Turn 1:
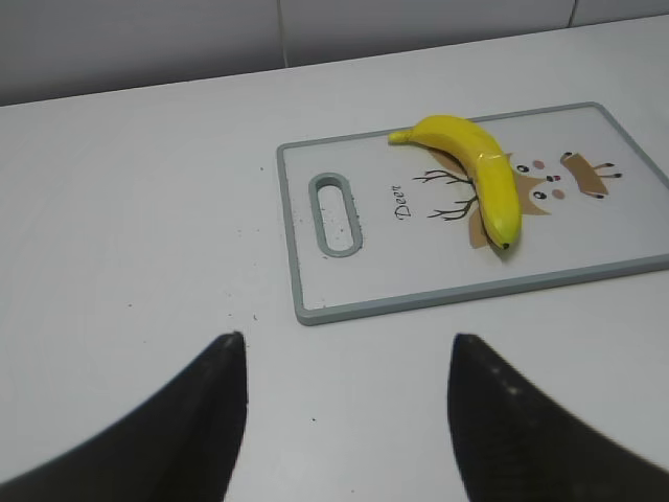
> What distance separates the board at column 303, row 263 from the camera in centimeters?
44.9 centimeters
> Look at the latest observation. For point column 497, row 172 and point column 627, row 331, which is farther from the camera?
point column 497, row 172
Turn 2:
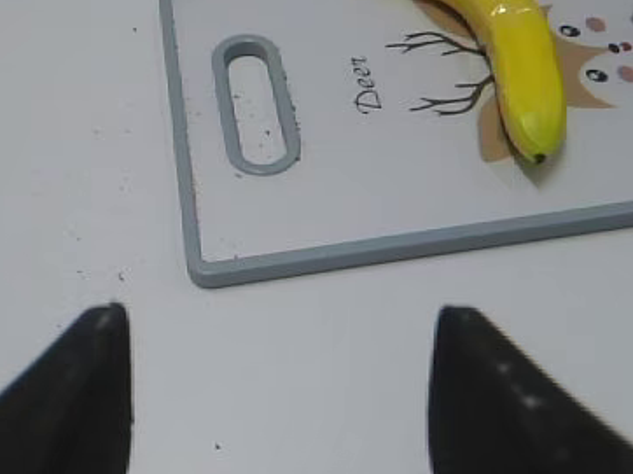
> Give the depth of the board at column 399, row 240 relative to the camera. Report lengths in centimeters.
42.4 centimeters
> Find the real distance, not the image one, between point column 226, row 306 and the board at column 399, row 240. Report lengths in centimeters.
9.0 centimeters
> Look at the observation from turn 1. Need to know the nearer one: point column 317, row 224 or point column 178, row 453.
point column 178, row 453
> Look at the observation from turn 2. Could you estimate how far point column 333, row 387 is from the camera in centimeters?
38.8 centimeters
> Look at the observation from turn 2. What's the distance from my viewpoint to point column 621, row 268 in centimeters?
42.8 centimeters
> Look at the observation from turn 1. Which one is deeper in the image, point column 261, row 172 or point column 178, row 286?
point column 261, row 172
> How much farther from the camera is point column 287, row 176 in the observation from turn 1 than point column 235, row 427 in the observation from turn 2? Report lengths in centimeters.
15.1 centimeters
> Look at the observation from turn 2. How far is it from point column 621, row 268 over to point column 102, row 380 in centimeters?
36.8 centimeters
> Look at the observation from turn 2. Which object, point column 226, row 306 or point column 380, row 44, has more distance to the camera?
point column 380, row 44
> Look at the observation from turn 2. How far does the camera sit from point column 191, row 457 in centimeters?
36.8 centimeters
